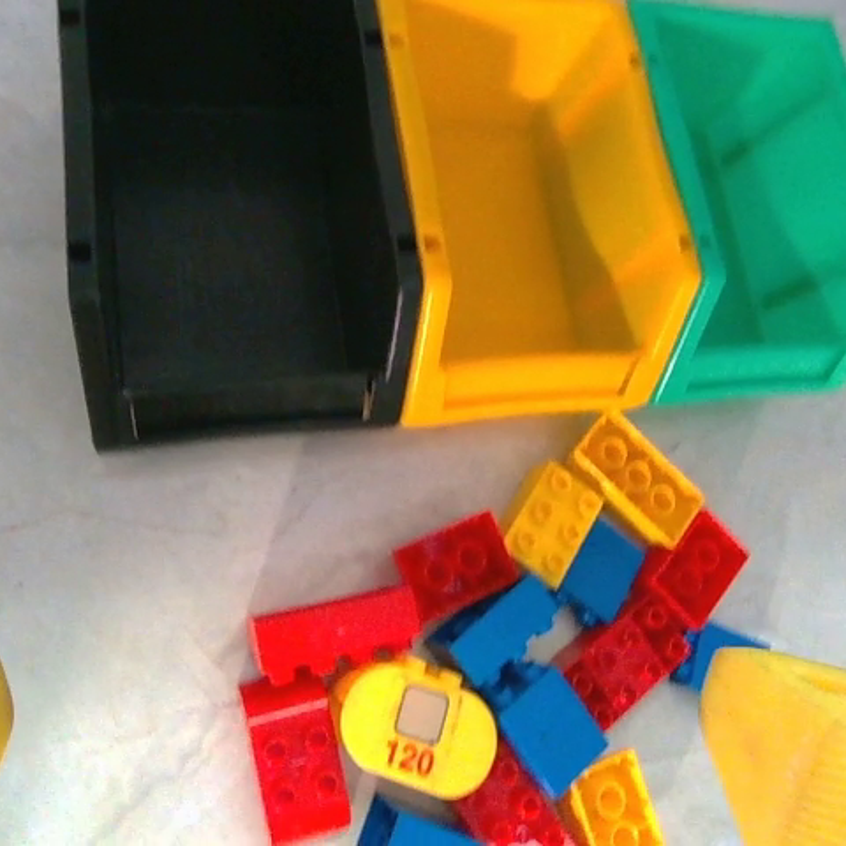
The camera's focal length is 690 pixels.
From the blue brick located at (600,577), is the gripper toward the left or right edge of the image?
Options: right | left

left

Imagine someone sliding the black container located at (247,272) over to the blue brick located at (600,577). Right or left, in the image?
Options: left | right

right

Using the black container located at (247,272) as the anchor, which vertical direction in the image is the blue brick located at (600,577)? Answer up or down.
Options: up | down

down

